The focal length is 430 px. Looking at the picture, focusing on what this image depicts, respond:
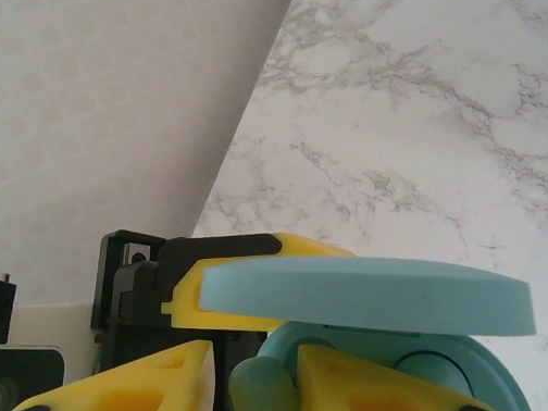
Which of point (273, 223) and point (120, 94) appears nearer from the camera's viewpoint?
point (273, 223)

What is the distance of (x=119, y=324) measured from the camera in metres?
0.13

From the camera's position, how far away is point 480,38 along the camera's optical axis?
0.46 m

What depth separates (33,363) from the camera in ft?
0.33

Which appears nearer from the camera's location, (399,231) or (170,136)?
(399,231)

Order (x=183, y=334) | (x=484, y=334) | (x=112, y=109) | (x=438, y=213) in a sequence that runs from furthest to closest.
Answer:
(x=112, y=109) > (x=438, y=213) > (x=183, y=334) > (x=484, y=334)

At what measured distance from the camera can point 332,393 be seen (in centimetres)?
6.8

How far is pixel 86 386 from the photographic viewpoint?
69mm

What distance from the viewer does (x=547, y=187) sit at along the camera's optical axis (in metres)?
0.38

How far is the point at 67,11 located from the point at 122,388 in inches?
24.72

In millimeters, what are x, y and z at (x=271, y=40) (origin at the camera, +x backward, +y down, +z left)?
(-782, -303, 6)

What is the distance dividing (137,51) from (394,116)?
39.5cm

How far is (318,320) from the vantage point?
62mm

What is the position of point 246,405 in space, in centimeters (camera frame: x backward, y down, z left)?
(-8.4, 3.9, 0.6)

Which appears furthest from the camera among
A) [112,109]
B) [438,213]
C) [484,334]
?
[112,109]

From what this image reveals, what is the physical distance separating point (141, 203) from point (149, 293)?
62.7 cm

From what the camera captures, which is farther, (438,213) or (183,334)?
(438,213)

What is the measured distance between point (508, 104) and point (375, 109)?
0.15 metres

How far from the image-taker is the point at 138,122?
0.68 m

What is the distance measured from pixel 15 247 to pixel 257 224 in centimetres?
35.9

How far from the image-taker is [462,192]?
1.404 feet

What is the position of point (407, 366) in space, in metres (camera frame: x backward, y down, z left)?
(-0.087, 0.032, -0.026)

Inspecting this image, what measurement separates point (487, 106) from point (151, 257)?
0.40 m
